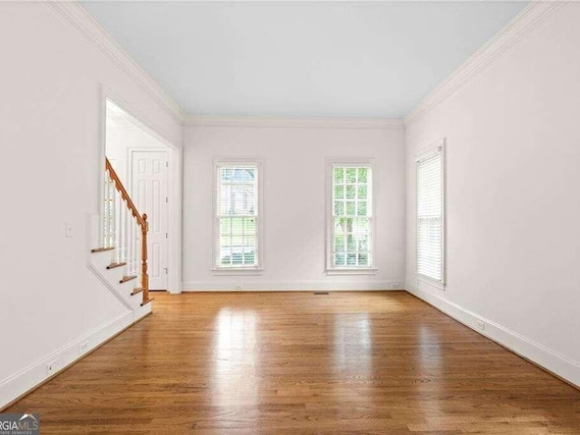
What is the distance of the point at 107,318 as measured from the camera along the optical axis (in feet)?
12.4

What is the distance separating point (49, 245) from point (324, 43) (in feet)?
10.1

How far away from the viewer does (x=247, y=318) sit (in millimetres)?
4573

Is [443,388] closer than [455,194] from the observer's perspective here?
Yes

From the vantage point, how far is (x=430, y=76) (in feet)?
14.8

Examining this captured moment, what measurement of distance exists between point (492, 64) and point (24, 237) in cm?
448

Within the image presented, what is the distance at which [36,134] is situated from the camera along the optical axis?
2.73 metres

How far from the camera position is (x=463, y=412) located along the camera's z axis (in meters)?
2.27

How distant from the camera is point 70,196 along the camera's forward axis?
315cm

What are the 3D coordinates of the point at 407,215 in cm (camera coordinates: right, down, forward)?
(207, -4, 630)

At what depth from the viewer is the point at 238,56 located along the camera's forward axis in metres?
3.98

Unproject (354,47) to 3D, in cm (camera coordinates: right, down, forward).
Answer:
(67, -178, 375)

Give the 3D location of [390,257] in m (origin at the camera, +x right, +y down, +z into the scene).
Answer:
(1.81, 0.71, 6.37)

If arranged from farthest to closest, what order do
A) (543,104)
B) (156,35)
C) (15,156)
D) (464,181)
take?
(464,181) > (156,35) > (543,104) > (15,156)

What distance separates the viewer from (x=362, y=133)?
6.37m

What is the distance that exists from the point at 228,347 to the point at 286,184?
11.2 ft

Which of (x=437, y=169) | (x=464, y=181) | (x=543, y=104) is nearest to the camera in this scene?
(x=543, y=104)

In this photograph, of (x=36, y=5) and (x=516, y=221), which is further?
(x=516, y=221)

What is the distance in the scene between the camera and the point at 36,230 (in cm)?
271

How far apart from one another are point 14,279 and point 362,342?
2.94 meters

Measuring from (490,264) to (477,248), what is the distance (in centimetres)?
30

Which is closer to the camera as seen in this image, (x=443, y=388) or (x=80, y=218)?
(x=443, y=388)

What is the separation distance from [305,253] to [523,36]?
4278 millimetres
